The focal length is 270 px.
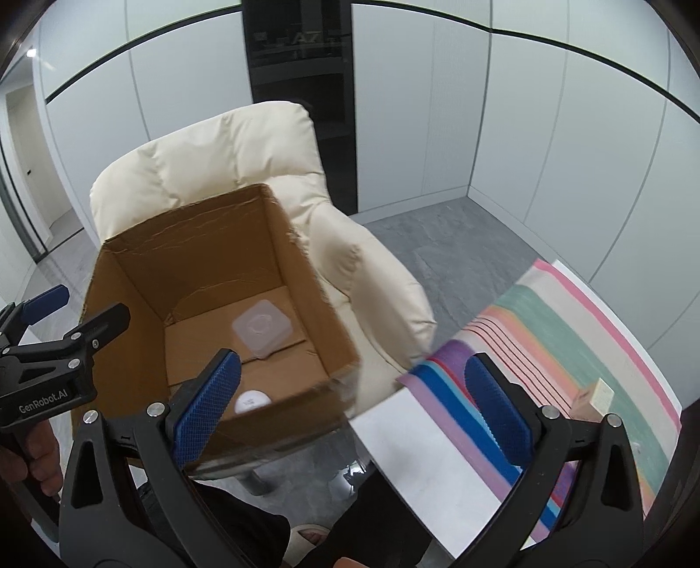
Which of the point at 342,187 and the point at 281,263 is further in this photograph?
the point at 342,187

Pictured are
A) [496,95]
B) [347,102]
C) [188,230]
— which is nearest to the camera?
[188,230]

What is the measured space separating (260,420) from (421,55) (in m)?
1.239

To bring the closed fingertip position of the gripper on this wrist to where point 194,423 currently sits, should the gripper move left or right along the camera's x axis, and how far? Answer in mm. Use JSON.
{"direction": "left", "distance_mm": 50}

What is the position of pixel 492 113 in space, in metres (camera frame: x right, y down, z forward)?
(0.732, -0.834, 1.064)

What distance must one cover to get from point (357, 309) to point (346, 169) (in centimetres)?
80.1

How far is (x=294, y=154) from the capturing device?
487 mm

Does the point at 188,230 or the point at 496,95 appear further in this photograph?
the point at 496,95

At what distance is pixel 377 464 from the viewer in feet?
0.857

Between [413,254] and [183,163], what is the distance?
96.7 centimetres

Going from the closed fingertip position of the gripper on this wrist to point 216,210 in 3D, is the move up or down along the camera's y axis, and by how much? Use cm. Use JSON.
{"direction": "up", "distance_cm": 12.9}

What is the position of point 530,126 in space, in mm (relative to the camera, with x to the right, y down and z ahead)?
(835, -688, 897)

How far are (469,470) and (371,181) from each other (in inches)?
44.84

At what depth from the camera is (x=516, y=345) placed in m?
0.350

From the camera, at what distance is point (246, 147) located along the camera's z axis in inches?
18.70

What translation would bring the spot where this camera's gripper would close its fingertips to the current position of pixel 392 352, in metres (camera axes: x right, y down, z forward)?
(0.062, 0.081, 0.265)

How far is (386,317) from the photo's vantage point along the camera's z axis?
0.377m

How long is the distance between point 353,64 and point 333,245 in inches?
30.45

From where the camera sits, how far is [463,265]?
1.109 meters

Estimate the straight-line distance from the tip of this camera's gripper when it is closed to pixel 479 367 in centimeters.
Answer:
6.2

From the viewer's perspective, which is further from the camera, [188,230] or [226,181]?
[226,181]

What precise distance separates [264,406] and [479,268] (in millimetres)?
1135

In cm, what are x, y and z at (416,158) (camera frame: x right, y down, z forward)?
(31.3, -55.4, 117.6)

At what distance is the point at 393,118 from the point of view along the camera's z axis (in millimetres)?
978

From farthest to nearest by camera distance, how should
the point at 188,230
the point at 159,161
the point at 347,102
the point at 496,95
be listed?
the point at 496,95
the point at 347,102
the point at 159,161
the point at 188,230

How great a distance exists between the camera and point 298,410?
0.606 feet

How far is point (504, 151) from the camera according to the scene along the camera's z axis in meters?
1.115
